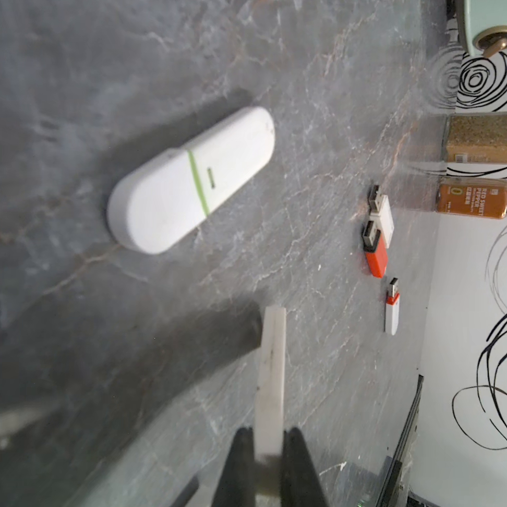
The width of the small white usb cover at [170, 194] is 18 mm.
